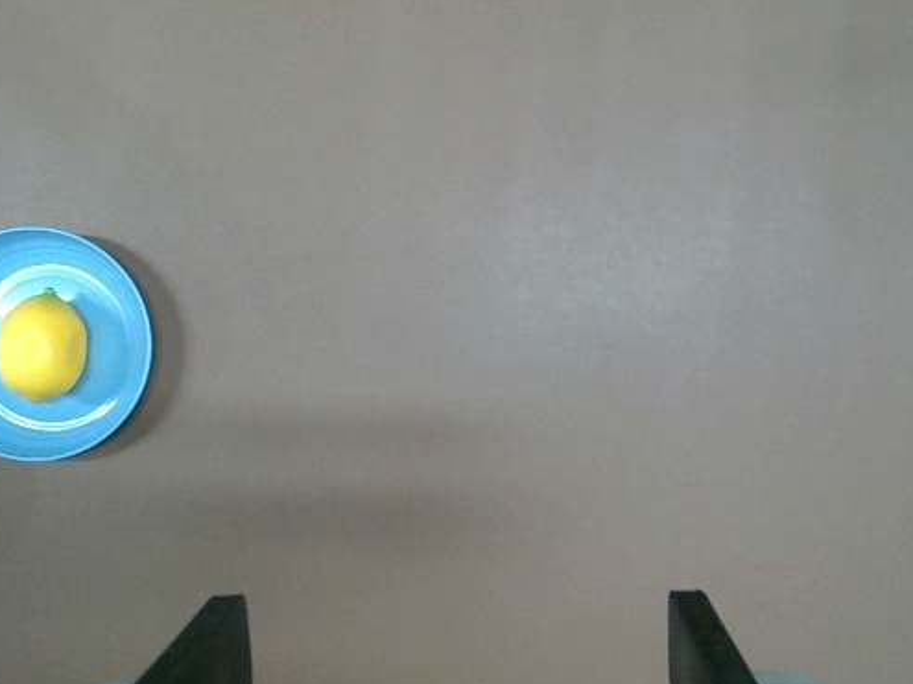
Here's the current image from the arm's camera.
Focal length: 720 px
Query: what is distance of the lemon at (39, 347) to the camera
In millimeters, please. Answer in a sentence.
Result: From where the picture was taken, the lemon at (39, 347) is about 560 mm away.
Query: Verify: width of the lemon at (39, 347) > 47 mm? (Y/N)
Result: Y
